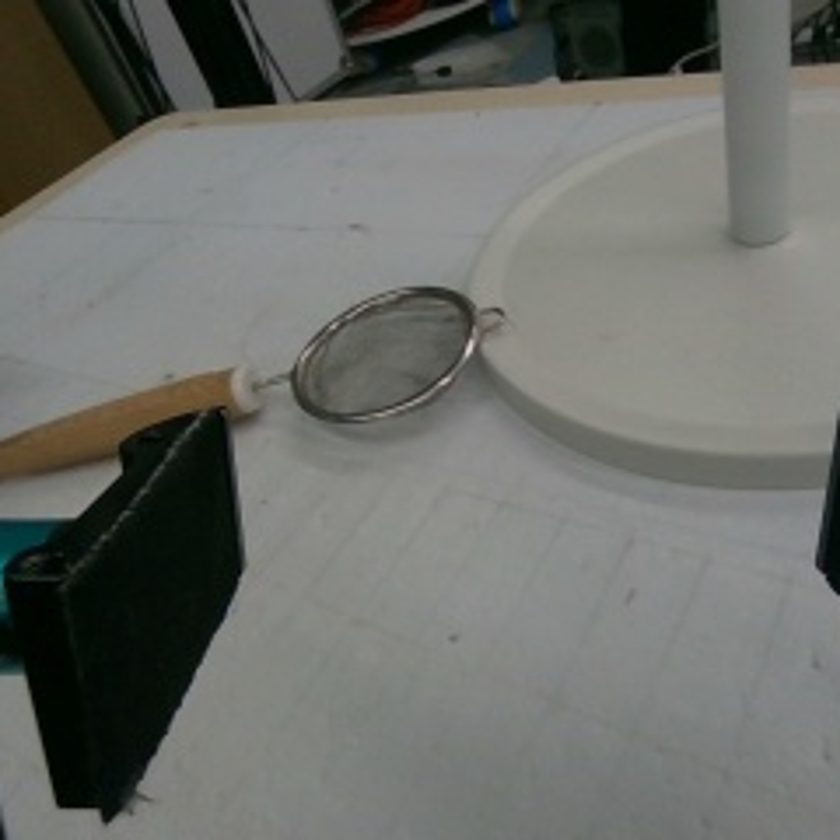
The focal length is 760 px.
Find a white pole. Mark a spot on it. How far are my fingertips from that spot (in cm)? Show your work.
Where the fingertips would meet: at (511, 463), depth ≈ 11.2 cm
White pole: at (754, 78), depth ≈ 21.8 cm
Ahead = object depth - fingertip depth = 21.8 - 11.2 = 10.6 cm
Right of the fingertips ≈ 7.9 cm
Down from the fingertips ≈ -10.5 cm
Straight-line distance = sqrt(ahead^2 + right^2 + down^2) = sqrt(10.6^2 + 7.9^2 + (-10.5)^2) = 16.9 cm
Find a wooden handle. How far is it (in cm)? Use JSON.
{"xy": [78, 439], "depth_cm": 28.4}
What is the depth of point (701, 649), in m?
0.169
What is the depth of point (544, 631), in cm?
18.4
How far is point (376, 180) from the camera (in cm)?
41.4
